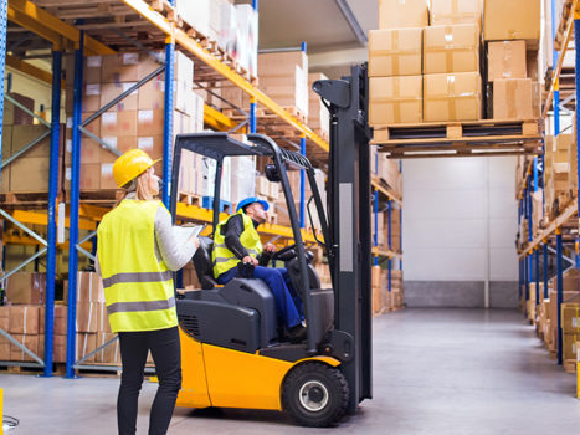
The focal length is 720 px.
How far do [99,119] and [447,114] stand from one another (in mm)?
3494

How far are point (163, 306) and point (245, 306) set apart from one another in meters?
1.73

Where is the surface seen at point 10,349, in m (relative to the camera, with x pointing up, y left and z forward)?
(-1.40, 2.95, 7.73)

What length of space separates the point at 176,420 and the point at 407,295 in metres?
18.8

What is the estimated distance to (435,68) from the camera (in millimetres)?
6553

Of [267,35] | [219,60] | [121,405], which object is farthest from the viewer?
[267,35]

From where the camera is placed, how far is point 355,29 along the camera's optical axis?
16.4 meters

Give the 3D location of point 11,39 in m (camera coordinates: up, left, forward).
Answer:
(1.98, 3.09, 8.15)

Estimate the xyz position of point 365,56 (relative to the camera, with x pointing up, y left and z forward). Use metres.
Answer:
(3.89, -1.83, 17.44)

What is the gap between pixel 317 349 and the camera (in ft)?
17.2

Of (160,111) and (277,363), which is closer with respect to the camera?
(277,363)

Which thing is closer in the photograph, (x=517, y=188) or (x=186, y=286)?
(x=186, y=286)

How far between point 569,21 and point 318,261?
9460mm

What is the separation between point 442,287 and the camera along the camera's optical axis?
23.2 metres

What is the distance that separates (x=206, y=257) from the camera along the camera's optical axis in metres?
5.71

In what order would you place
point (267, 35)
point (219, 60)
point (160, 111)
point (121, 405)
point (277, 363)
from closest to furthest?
1. point (121, 405)
2. point (277, 363)
3. point (160, 111)
4. point (219, 60)
5. point (267, 35)

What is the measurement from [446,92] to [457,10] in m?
1.24

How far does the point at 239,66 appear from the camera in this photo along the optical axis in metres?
9.06

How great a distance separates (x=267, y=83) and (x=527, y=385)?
647cm

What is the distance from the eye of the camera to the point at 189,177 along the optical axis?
7.72 metres

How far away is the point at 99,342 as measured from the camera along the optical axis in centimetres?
751

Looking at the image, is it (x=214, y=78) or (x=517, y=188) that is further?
(x=517, y=188)

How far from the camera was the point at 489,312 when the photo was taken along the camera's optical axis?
20245mm
